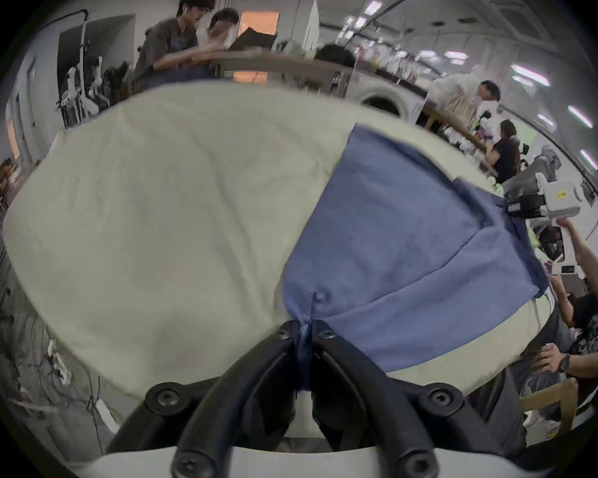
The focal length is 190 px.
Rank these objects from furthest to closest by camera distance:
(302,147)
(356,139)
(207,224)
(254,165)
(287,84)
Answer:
(287,84) > (356,139) > (302,147) > (254,165) > (207,224)

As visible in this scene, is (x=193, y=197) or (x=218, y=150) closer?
(x=193, y=197)

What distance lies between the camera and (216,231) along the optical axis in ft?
0.48

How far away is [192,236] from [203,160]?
11.7cm

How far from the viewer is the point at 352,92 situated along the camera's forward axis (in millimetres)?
997

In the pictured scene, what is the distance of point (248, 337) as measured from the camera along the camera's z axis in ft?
0.35

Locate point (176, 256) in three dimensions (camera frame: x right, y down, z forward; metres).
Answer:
(-0.096, 0.014, 0.127)

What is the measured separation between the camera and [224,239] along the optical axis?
145 mm

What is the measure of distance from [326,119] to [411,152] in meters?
0.22

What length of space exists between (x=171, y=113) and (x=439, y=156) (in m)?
0.83

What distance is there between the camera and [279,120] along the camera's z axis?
1.059 feet

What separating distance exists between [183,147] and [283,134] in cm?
15.8

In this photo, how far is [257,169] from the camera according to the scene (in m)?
0.20

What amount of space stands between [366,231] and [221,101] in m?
0.48

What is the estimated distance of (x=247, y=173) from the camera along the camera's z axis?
0.648 feet

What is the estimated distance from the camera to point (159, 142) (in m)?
0.21

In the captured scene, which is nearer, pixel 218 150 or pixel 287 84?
pixel 218 150

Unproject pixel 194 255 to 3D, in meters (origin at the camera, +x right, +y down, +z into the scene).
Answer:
(-0.082, 0.013, 0.132)

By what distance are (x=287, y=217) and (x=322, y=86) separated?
140.6cm

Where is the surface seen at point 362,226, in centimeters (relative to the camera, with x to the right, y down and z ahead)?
(6.5, -1.3, 18.4)

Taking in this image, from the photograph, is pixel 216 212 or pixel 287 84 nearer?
pixel 216 212

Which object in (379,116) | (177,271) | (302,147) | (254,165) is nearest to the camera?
(177,271)

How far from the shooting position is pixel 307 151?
254 mm
